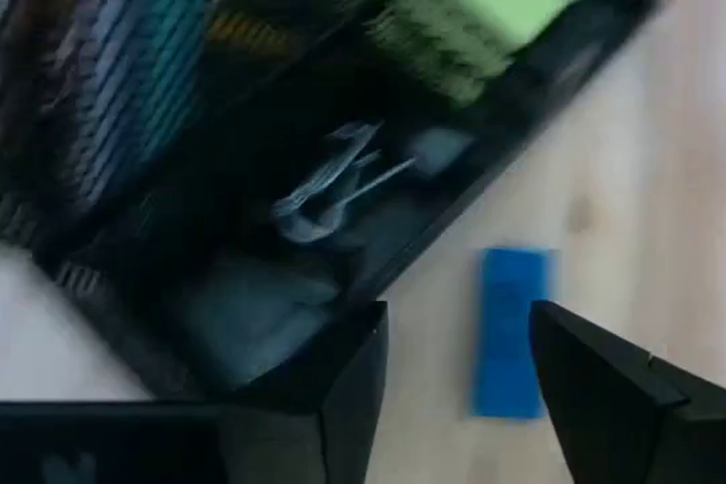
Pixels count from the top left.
pointing at the blue eraser at pixel (511,330): required horizontal and vertical move right 16mm; down 11mm
how far do I still have to push forward to be even with the blue eraser at pixel (511,330) 14mm
